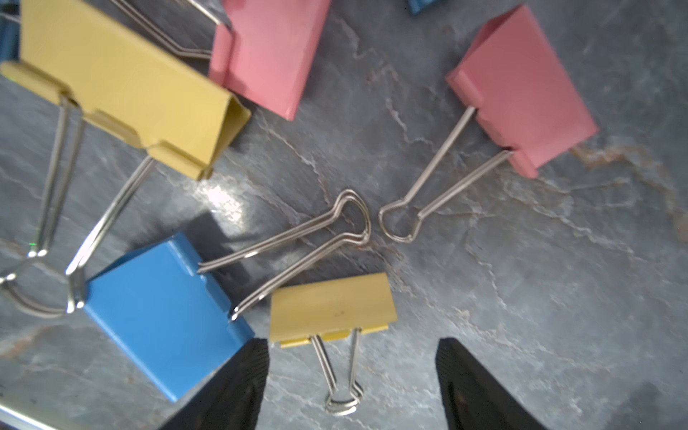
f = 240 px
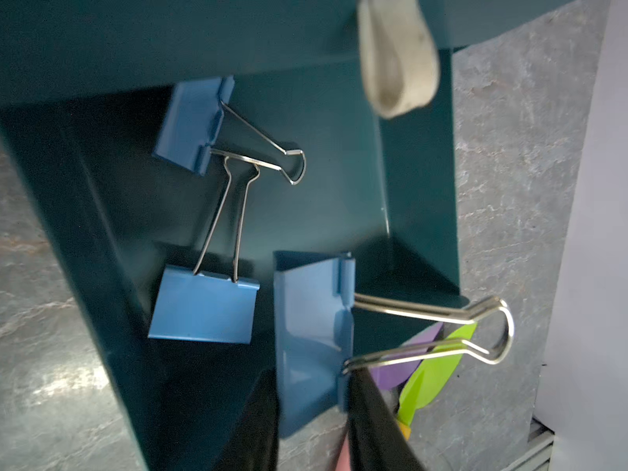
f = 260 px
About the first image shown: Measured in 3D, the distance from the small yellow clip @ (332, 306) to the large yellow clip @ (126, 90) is 9 centimeters.
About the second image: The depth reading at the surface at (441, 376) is 27 centimeters.
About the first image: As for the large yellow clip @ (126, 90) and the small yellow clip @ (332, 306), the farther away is the small yellow clip.
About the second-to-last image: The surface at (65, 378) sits 11 centimeters from the camera.
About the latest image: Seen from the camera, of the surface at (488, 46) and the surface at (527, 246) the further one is the surface at (527, 246).
